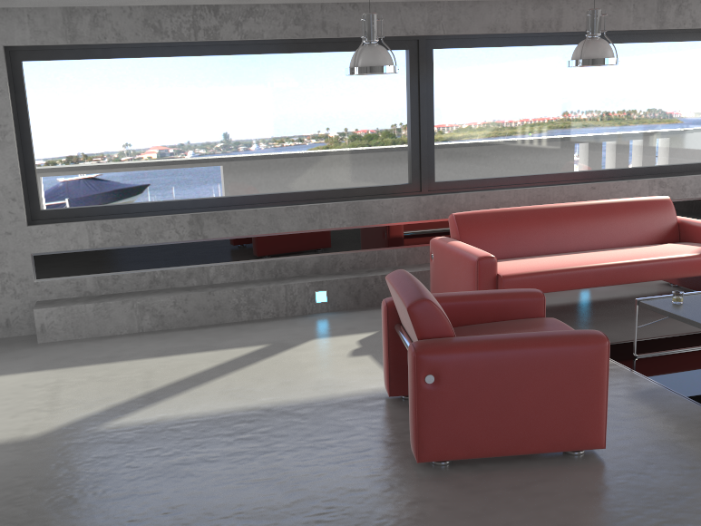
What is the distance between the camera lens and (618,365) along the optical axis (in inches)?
224

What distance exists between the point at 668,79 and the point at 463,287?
147 inches

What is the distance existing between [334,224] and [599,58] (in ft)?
9.11

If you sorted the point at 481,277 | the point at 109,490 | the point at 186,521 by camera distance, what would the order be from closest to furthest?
the point at 186,521
the point at 109,490
the point at 481,277

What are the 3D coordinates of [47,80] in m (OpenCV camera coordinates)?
(-2.59, -1.56, 6.89)

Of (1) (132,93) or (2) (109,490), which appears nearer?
(2) (109,490)

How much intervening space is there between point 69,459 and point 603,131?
6.28 meters

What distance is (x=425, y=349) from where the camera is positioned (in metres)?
4.08

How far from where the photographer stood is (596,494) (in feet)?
12.7

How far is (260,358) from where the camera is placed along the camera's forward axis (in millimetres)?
6152

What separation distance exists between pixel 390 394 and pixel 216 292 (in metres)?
2.54

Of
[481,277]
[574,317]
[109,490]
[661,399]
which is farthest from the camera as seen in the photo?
[574,317]

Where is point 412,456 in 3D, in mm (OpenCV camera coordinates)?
(336, 1055, 4353)

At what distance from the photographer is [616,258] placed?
22.1 feet

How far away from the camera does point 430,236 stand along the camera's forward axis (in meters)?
7.95

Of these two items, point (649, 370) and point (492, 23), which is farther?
point (492, 23)

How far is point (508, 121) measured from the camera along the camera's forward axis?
8121mm

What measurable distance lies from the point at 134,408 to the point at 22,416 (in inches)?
28.3

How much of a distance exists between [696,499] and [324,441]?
196cm

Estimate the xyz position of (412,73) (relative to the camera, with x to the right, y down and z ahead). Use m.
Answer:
(0.58, -1.80, 7.71)

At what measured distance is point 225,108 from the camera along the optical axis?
734 centimetres

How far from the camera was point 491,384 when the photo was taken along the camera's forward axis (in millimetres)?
4118

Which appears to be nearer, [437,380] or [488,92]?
[437,380]
